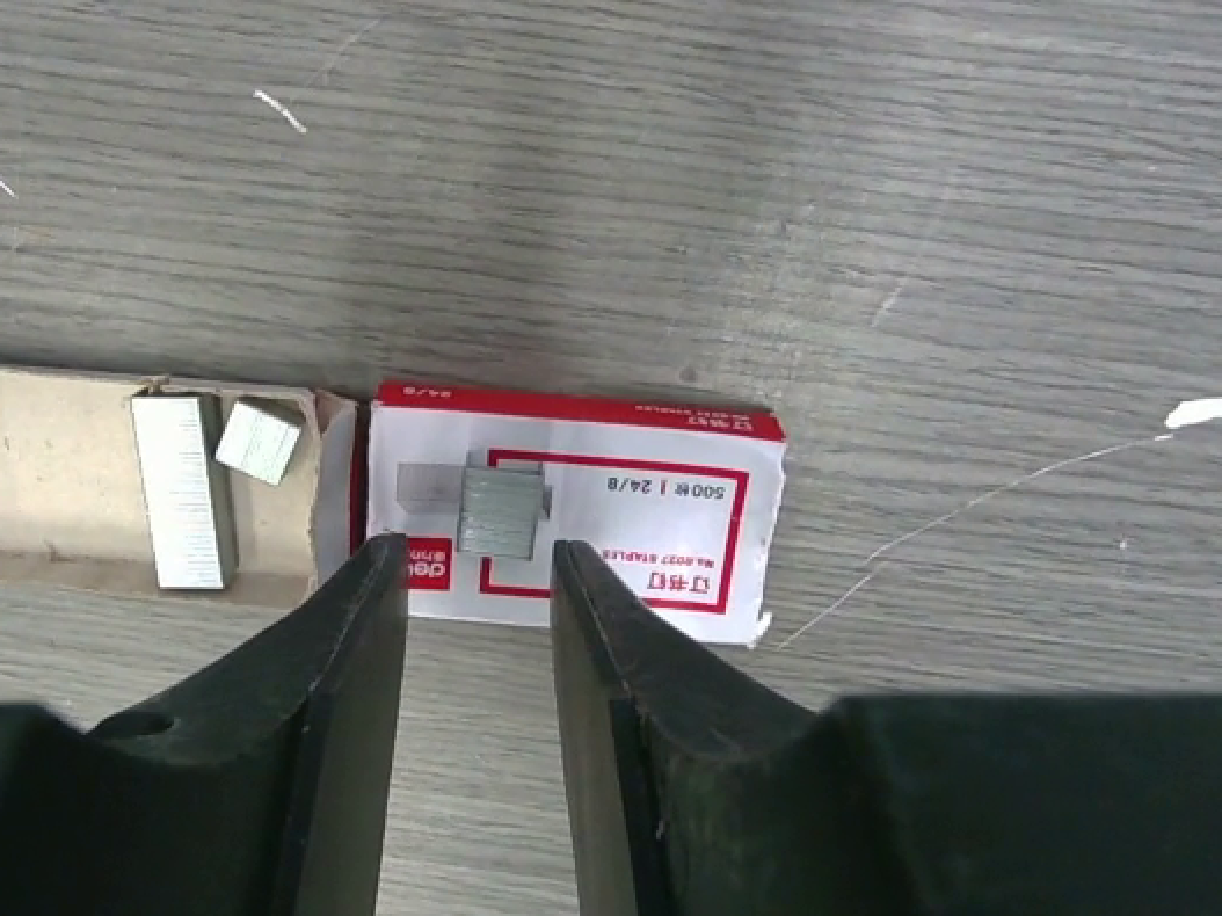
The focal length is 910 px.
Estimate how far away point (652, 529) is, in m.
0.152
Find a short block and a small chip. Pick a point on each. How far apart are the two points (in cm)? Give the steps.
Short block: pixel (504, 504), depth ≈ 15.0 cm
Small chip: pixel (256, 441), depth ≈ 15.7 cm
Gap across the image ≈ 4.4 cm
Depth gap = 15.7 − 15.0 = 0.7 cm
Straight-line distance = √(gap across the image² + depth gap²) = √(4.4² + 0.7²) = 4.5 cm
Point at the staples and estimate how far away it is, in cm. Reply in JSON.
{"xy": [184, 488], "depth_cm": 15.9}
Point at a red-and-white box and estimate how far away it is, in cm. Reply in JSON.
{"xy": [689, 543], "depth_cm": 15.3}
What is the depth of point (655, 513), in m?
0.151
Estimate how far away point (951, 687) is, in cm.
17.3
